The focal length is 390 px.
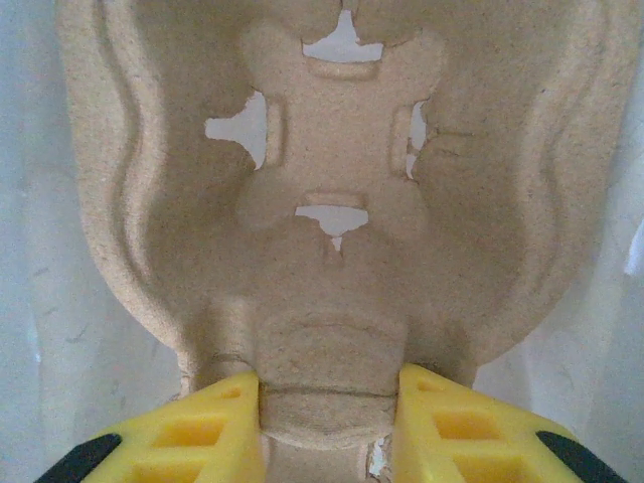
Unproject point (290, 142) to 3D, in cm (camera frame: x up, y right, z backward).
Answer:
(2.7, -0.9, -10.5)

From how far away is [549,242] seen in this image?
80mm

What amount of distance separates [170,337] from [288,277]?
29mm

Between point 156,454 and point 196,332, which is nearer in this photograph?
point 156,454

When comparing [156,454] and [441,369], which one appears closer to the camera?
[156,454]

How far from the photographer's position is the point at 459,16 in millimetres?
82

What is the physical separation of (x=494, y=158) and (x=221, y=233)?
2.61 inches

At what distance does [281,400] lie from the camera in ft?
0.277

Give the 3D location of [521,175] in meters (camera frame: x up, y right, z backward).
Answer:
(0.013, 0.040, -0.078)

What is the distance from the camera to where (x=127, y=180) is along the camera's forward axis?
76 mm

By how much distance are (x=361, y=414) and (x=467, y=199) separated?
2.15 inches

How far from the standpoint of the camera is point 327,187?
0.109 meters

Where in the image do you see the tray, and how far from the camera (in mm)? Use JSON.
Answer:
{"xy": [332, 201], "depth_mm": 110}

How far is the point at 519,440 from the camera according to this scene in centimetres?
6.0

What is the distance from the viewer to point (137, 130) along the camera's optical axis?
0.240ft

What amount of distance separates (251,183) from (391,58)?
0.159ft

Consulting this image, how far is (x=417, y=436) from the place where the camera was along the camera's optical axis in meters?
0.062

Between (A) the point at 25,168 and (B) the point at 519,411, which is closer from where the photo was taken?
(B) the point at 519,411
